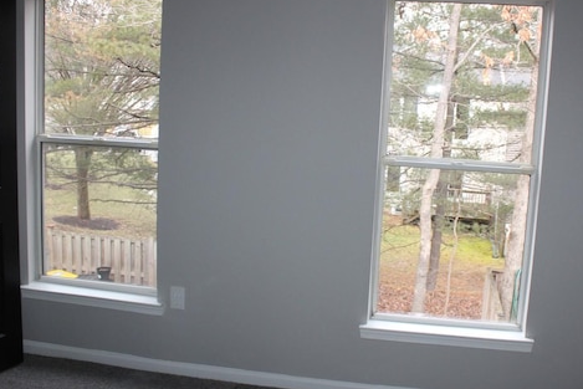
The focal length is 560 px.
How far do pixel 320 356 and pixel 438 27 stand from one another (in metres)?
1.76

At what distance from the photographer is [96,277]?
3.33 metres

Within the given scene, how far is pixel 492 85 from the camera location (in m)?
2.67

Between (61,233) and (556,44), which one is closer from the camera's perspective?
(556,44)

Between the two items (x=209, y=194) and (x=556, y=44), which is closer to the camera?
(x=556, y=44)

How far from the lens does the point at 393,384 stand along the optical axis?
285cm

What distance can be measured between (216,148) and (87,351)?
1.39m

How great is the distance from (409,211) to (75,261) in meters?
1.93

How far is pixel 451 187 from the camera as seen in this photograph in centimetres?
276

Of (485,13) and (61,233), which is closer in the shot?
(485,13)

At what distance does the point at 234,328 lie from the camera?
3.01 meters

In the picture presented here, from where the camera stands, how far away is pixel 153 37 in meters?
3.02

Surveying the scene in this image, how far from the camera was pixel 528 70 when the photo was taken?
8.66ft

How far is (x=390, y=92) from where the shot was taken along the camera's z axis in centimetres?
276

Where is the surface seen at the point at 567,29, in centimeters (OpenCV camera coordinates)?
(126, -75, 247)

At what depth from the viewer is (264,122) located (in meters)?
2.83

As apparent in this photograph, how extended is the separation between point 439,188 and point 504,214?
35 cm

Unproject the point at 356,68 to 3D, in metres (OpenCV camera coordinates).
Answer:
(0.31, -0.61, 2.69)

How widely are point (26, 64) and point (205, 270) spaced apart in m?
1.48

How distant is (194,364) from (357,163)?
1.40 meters

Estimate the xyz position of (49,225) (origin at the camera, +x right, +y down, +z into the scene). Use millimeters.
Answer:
(-1386, 177, 3333)
